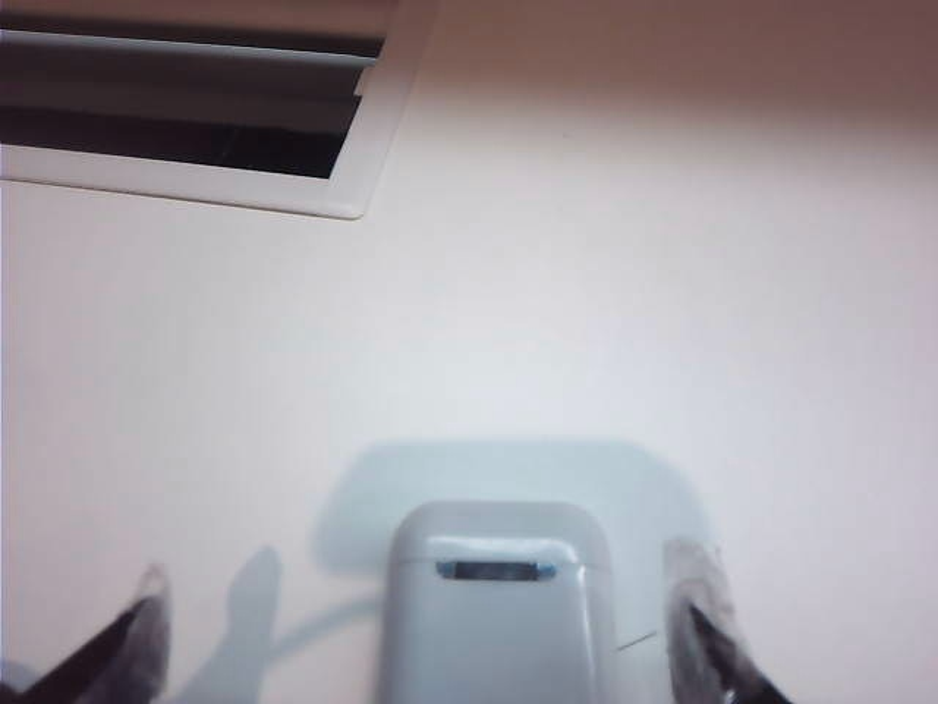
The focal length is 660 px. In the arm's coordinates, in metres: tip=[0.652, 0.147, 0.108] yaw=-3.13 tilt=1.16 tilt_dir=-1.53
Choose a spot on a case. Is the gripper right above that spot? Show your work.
Case: pixel (497, 609)
Where the gripper would land: (438, 647)
Offset right in the image ≈ 0.010 m
Offset up in the image ≈ 0.006 m
Image right, in the arm's axes = (cos(yaw), sin(yaw)) = (cos(-3.13), sin(-3.13)) = (-1.000, -0.012)
Image up, in the arm's axes = (-sin(yaw), cos(yaw)) = (0.012, -1.000)
Move = offset right · image right + offset up · image up = 0.010 · (-1.000, -0.012) + 0.006 · (0.012, -1.000) = (-0.010, -0.006) m
New position = tip + move = (0.652, 0.147) + (-0.010, -0.006) = (0.642, 0.141) m
Length of the move = √((-0.010)² + (-0.006)²) = 0.012 m
Lined up (within 0.02 m)? 0.012 < 0.02, so yes
